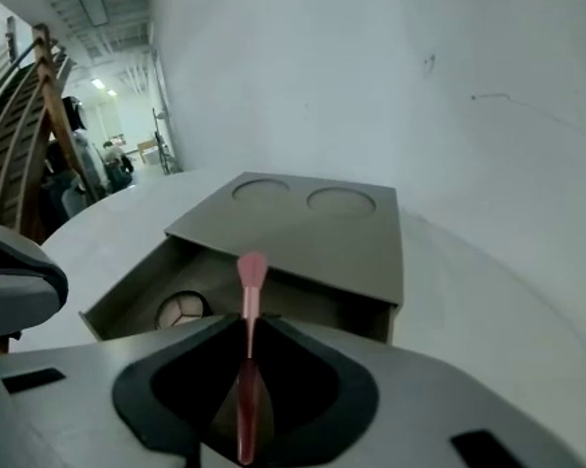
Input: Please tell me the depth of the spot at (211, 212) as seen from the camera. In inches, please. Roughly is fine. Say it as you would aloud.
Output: Nine inches.
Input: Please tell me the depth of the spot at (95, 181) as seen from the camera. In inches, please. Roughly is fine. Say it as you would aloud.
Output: Seventy-three inches.
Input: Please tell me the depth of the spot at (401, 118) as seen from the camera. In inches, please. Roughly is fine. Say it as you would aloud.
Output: Ten inches.
